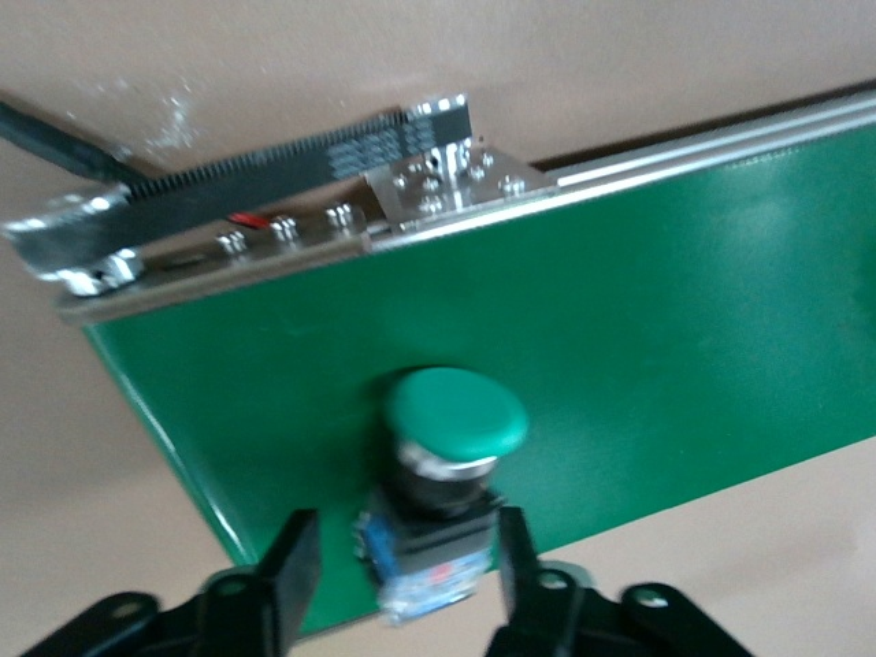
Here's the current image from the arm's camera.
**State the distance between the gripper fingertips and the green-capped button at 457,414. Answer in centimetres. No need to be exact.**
4 centimetres

